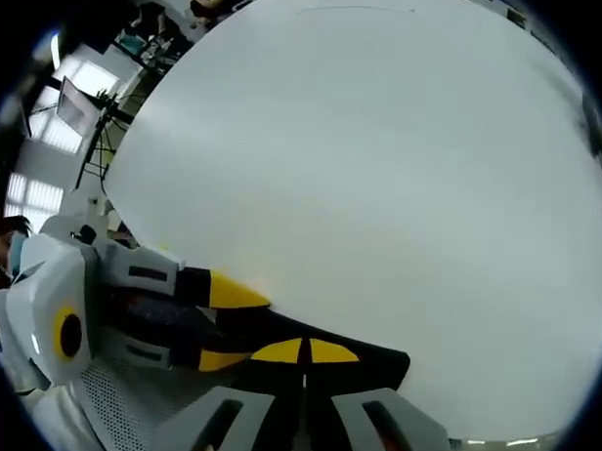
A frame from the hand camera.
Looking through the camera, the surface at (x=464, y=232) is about 11.5 cm away.
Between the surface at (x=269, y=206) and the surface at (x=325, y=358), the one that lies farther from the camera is the surface at (x=269, y=206).
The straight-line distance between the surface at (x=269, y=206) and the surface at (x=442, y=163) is 14.8 cm.
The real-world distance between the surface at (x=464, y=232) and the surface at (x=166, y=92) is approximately 62.7 cm.
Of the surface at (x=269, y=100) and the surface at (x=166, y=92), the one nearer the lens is the surface at (x=269, y=100).
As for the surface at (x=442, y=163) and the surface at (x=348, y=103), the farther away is the surface at (x=348, y=103).
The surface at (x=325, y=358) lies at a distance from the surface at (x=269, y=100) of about 24.7 cm.
